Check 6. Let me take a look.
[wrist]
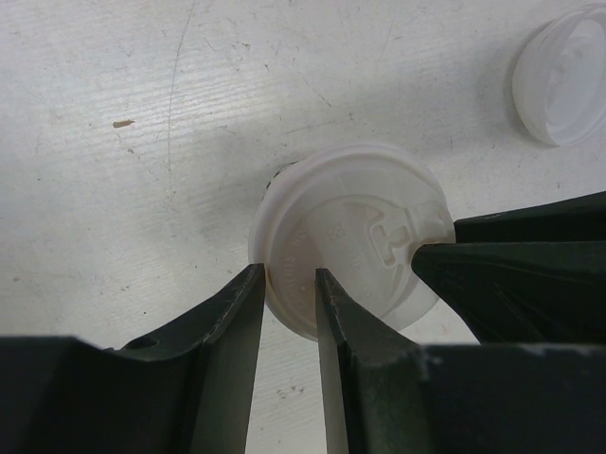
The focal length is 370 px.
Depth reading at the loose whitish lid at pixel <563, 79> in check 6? 10.2 inches
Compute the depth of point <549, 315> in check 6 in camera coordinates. 4.3 inches
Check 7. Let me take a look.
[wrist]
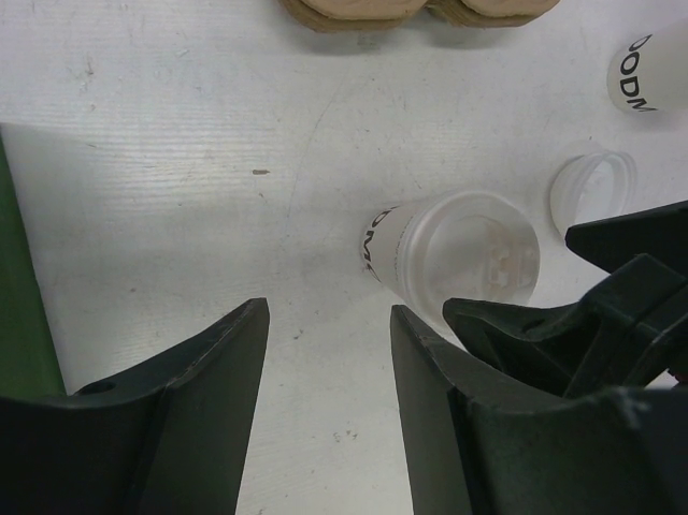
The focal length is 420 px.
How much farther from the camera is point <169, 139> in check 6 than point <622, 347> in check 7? 5.5 inches
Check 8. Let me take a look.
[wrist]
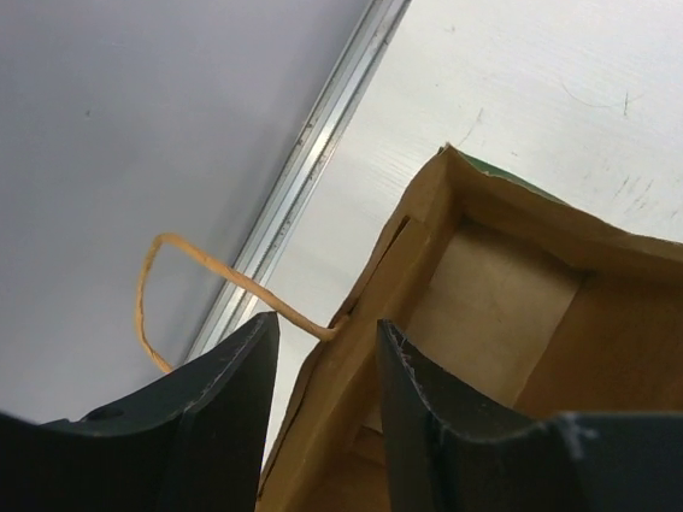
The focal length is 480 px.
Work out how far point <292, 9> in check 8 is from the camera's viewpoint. 13.6 inches
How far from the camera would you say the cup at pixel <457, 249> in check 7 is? 9.4 inches
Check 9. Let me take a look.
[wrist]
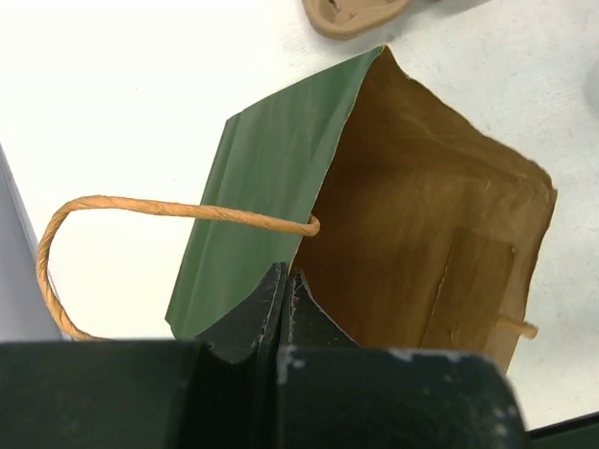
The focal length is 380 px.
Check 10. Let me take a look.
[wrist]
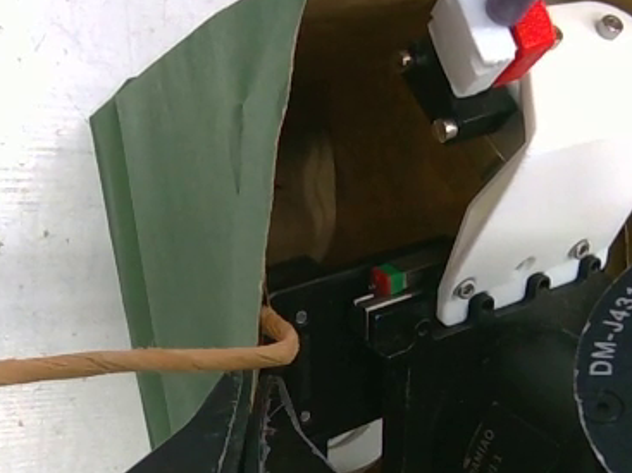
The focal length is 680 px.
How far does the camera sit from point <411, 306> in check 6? 6.3 inches
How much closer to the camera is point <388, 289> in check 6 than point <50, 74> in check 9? 11.6 inches
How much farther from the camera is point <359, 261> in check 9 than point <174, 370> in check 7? 7.3 inches
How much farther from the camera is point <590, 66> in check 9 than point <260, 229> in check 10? 9.1 inches
